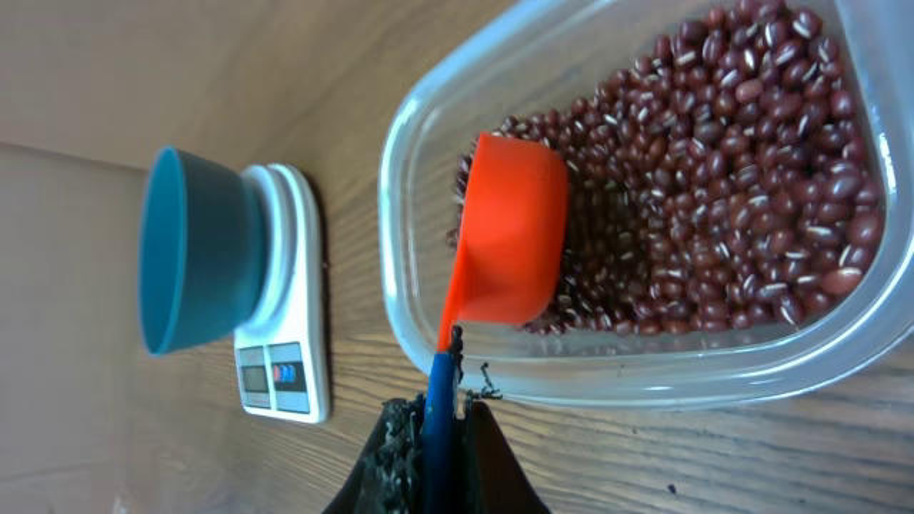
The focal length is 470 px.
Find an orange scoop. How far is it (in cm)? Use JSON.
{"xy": [516, 202], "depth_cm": 13.5}
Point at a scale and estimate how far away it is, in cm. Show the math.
Position in the image: (280, 359)
Edges: (271, 164), (284, 418)
Size in pixels = sqrt((284 - 271)^2 + (418 - 164)^2) = 254 px
Physical size: about 21.2 cm
Depth = focal length * physical size / size in pixels = 470 * 21.2 / 254 = 39.2 cm
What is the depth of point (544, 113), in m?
0.185
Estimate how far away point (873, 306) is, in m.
0.079
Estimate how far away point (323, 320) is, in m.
0.361
